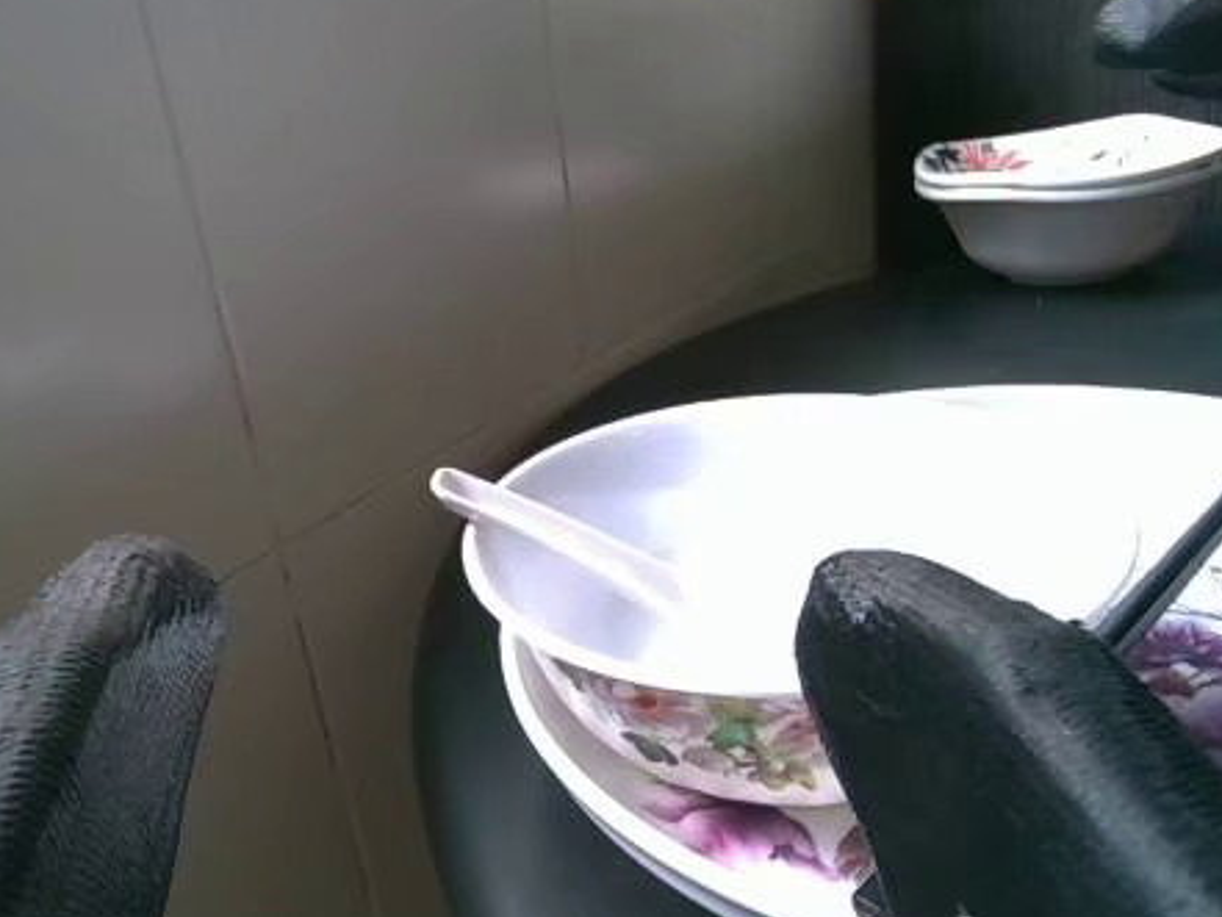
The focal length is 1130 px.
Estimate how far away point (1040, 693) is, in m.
0.07
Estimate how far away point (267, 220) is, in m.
0.37
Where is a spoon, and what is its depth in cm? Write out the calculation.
Location: (616, 563)
Edge pixels: (435, 474), (685, 601)
Apparent span = sqrt((685 - 435)^2 + (601 - 474)^2) = 280 px
Real span ≈ 6.7 cm
Depth = focal length * real span / apparent span = 1130 * 6.7 / 280 = 27.0 cm
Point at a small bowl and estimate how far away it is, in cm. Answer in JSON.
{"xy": [732, 488], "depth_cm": 30.8}
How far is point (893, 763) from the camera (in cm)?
8.6
